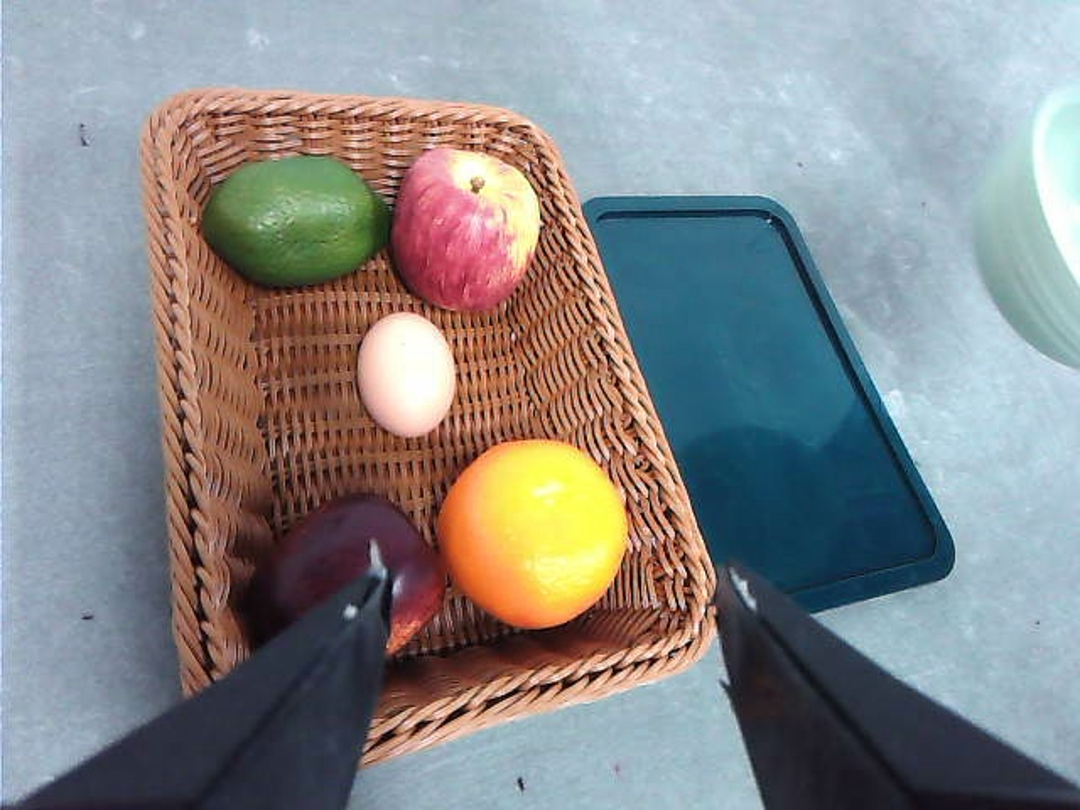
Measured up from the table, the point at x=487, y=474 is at 6.5 centimeters.
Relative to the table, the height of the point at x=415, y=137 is 5.5 centimeters.
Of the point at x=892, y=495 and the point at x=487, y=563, the point at x=892, y=495 is lower.
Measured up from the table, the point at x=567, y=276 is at 5.3 centimeters.
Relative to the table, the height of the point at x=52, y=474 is 0.0 centimeters.
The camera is 34.1 centimeters above the table.
